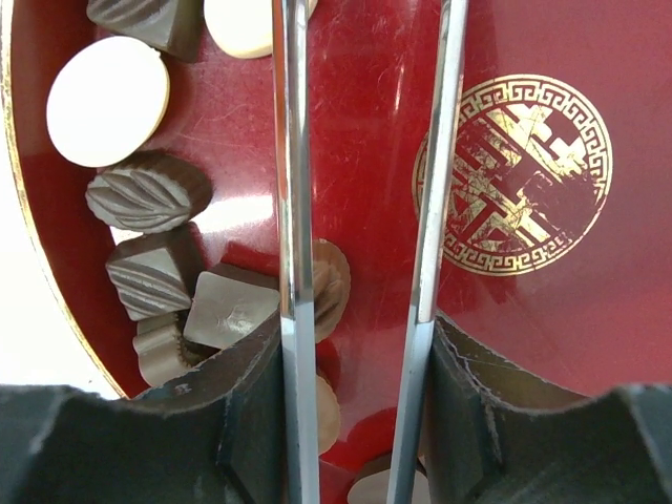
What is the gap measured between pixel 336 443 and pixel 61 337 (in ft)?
0.38

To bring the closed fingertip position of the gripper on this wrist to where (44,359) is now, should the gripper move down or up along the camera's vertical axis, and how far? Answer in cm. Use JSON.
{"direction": "down", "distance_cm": 2.5}

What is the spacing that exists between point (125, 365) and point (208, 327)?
32 millimetres

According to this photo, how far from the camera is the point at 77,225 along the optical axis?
0.15 meters

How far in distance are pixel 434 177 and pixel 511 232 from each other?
74 millimetres

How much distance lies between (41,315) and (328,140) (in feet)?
0.42

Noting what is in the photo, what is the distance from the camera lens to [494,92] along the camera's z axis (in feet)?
0.47

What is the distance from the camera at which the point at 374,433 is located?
18.9 centimetres

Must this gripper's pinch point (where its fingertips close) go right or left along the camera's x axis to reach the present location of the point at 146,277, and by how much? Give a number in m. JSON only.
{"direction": "left", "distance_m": 0.069}

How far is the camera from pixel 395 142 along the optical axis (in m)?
0.15

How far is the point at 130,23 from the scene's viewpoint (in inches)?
4.90

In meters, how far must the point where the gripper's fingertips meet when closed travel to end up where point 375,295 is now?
0.02

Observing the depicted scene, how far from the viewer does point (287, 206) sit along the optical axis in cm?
9.8

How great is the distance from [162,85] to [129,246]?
2.16 inches

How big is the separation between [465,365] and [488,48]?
102mm

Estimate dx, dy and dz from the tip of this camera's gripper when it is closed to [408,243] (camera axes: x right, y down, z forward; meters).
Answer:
(0.019, -0.020, 0.012)

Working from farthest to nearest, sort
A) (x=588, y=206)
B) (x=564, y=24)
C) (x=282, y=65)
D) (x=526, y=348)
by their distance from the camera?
(x=526, y=348)
(x=588, y=206)
(x=564, y=24)
(x=282, y=65)

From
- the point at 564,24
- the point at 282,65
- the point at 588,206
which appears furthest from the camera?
the point at 588,206

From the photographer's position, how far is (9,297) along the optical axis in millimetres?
174

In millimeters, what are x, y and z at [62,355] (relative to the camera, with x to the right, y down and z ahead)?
(-107, 40, 183)

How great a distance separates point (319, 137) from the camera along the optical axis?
0.483ft

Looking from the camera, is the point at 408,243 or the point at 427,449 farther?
the point at 408,243

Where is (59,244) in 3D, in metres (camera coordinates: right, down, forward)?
(-0.084, -0.002, 0.143)

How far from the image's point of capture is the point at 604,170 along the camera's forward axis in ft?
0.50

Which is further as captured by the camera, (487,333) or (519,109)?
(487,333)

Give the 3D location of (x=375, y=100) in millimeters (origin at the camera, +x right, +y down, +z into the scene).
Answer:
(13, -48, 143)

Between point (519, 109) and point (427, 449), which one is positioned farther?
point (519, 109)
